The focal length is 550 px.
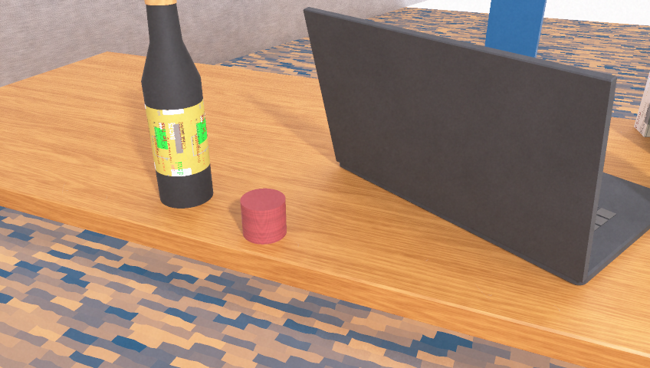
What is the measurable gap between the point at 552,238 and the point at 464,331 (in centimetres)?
11.1

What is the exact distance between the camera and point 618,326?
0.44 m

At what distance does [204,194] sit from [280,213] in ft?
0.39

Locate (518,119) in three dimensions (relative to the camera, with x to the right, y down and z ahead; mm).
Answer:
(154, -51, 433)

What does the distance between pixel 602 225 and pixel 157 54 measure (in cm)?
47.6

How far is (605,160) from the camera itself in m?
0.71

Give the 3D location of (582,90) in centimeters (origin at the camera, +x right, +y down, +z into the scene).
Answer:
(17.8, -6.5, 37.6)

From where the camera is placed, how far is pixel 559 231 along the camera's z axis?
0.47m

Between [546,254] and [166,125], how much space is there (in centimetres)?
38.7

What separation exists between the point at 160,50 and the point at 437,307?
1.164 ft

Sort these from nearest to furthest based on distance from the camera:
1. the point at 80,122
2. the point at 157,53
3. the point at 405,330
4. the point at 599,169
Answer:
the point at 599,169, the point at 157,53, the point at 80,122, the point at 405,330

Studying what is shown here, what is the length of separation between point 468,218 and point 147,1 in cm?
37.7

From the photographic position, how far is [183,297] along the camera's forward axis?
1.41 meters

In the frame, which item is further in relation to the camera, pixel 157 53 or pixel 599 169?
pixel 157 53

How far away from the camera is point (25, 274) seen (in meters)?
1.50

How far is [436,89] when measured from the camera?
0.48m

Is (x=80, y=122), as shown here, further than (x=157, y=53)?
Yes

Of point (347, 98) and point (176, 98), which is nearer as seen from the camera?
point (176, 98)

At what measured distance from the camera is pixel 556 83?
39.0 centimetres

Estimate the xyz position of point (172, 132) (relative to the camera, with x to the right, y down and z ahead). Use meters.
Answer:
(-0.156, -0.053, 0.560)

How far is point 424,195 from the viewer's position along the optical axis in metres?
0.59

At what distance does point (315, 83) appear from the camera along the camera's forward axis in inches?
39.30

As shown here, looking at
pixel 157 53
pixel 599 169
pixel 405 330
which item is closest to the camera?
pixel 599 169
